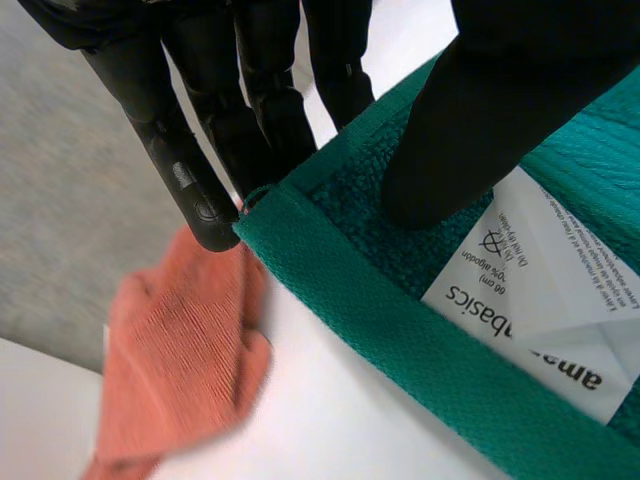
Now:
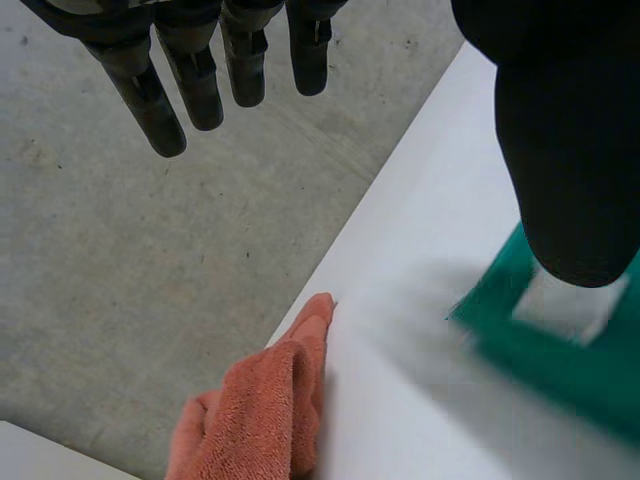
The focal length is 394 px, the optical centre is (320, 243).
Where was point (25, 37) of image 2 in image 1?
out of view
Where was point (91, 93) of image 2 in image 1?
out of view
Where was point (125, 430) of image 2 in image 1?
[49, 316]
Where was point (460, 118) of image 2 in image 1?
[408, 14]
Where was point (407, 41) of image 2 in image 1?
out of view
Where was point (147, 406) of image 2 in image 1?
[73, 293]
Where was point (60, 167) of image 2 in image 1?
out of view
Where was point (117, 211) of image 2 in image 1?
[26, 77]
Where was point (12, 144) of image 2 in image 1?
out of view
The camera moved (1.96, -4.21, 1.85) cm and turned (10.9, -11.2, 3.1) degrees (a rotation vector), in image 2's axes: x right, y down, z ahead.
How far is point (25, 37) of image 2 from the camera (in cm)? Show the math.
In image 1: out of view, so can't triangulate
Depth ≈ 49.6 cm
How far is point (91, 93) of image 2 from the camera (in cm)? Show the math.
In image 1: out of view, so can't triangulate
Depth ≈ 51.9 cm
